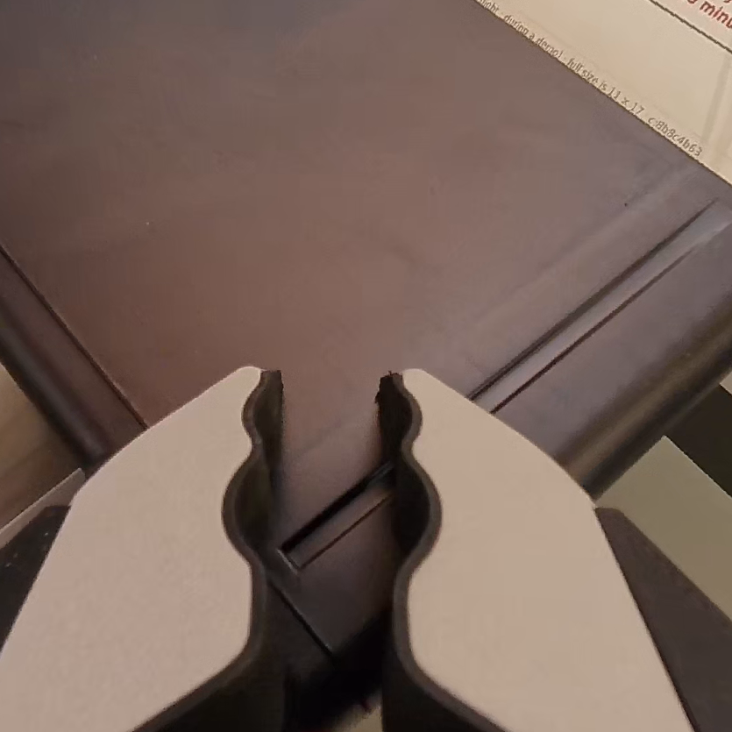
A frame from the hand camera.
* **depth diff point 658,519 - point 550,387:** 21.3 cm
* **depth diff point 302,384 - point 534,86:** -4.8 cm
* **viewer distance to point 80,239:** 16.2 cm
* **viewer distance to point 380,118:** 18.5 cm
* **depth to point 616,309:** 16.1 cm
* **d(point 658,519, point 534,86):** 25.1 cm
